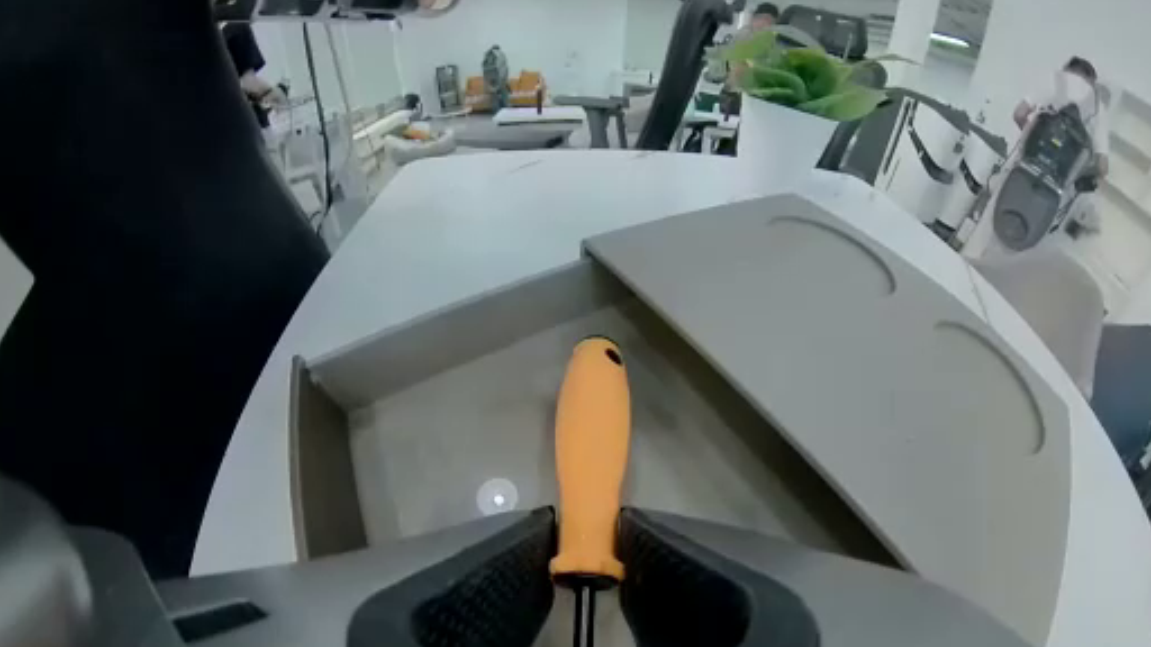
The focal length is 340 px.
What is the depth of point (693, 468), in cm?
13.1
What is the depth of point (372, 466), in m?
0.123
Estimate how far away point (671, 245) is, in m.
0.156
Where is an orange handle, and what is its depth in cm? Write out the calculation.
Pixel: (594, 405)
Opposite edges: (557, 457), (626, 459)
Apparent span = √((626 - 557)² + (459 - 457)²) = 69 px
Physical span ≈ 2.4 cm
Distance = focal length · physical span / apparent span = 340 · 2.4 / 69 = 11.8 cm
